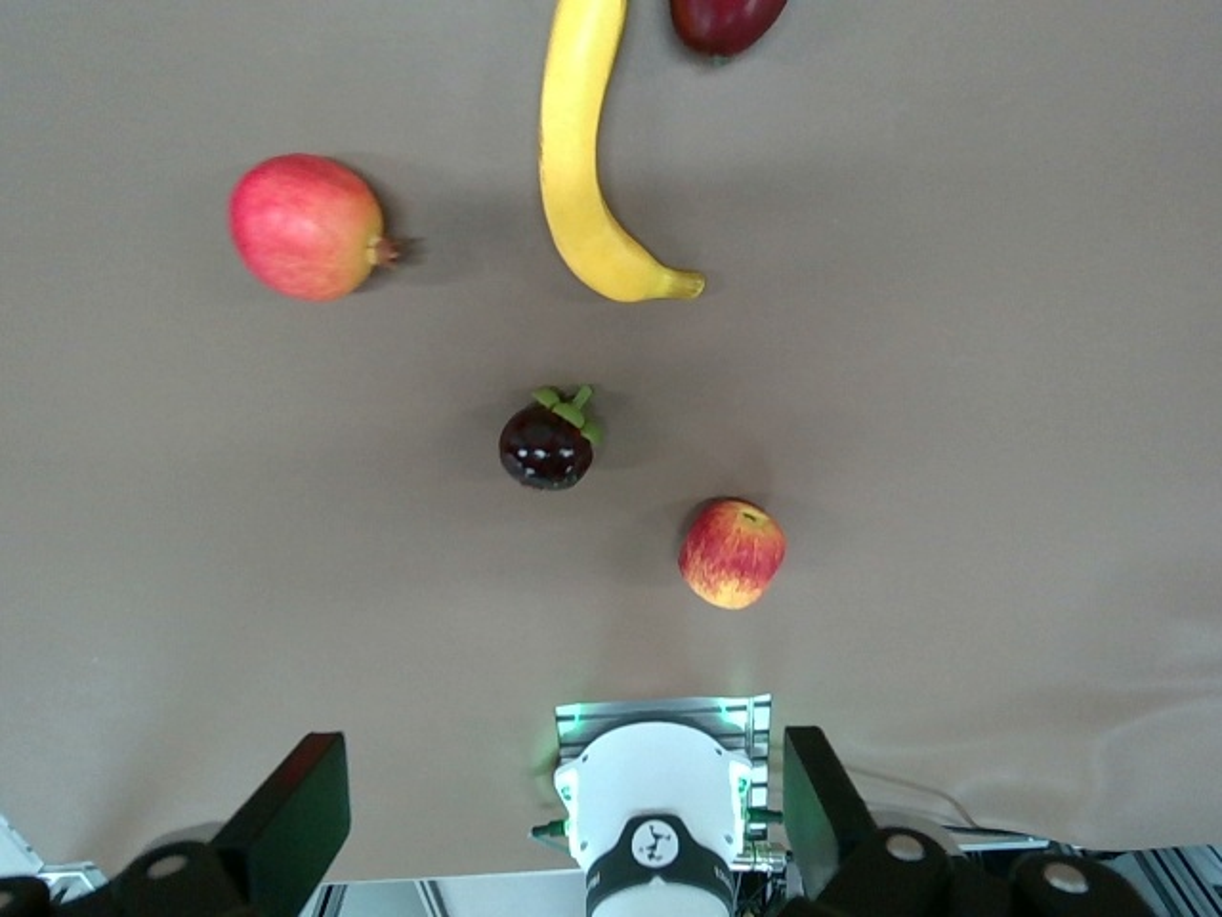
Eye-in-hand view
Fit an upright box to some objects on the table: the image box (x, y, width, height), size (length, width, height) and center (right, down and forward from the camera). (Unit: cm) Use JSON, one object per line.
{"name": "red pomegranate", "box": [229, 153, 170, 149], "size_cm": [7.2, 6.6, 6.9], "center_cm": [-16.1, -13.2, 41.1]}
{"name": "red yellow apple", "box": [678, 499, 109, 110], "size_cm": [6.6, 5.9, 6.1], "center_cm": [8.3, 5.7, 52.8]}

